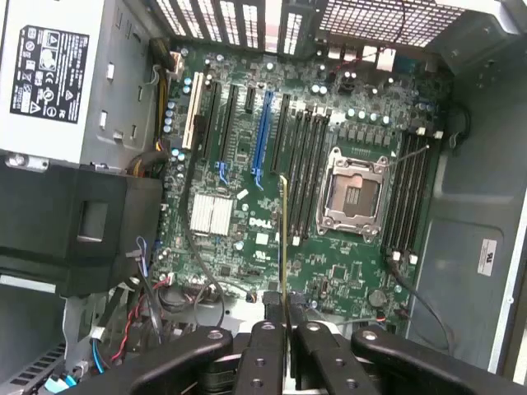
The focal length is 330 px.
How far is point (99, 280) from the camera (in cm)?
26.2
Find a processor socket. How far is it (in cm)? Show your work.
Position in the image: (352, 189)
Edges: (346, 231), (358, 159)
Apparent size = sqrt((358 - 346)**2 + (231 - 159)**2) = 73 px
True size ~ 8.6 cm
Distance = focal length * true size / apparent size = 330 * 8.6 / 73 = 38.9 cm
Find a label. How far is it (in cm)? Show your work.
Position in the image: (48, 80)
Edges: (42, 117), (55, 29)
Apparent size = sqrt((55 - 42)**2 + (117 - 29)**2) = 89 px
True size ~ 6.4 cm
Distance = focal length * true size / apparent size = 330 * 6.4 / 89 = 23.7 cm
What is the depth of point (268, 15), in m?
0.29
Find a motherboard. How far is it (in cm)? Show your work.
Position in the image: (344, 129)
Edges: (170, 159), (430, 195)
Apparent size = sqrt((430 - 170)**2 + (195 - 159)**2) = 262 px
True size ~ 31.1 cm
Distance = focal length * true size / apparent size = 330 * 31.1 / 262 = 39.2 cm
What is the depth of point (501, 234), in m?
0.27
